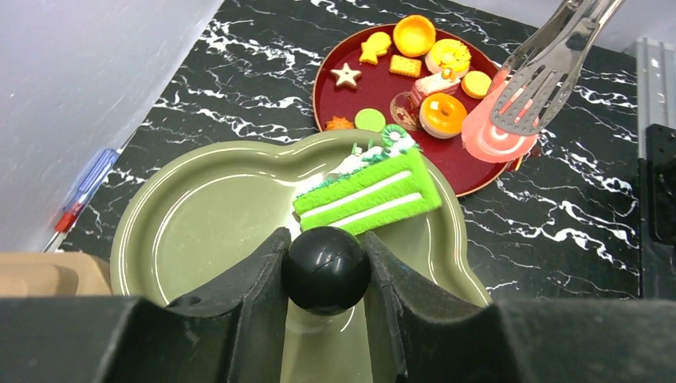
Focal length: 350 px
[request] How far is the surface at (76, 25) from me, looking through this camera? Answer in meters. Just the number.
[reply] 0.373
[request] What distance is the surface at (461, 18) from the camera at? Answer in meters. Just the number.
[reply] 0.601
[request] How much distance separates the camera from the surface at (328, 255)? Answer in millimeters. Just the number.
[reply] 108
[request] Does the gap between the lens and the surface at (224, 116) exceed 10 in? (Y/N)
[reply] Y
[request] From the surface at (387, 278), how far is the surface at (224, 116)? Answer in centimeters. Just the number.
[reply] 45.5
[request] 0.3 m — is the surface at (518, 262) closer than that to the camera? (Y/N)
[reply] N
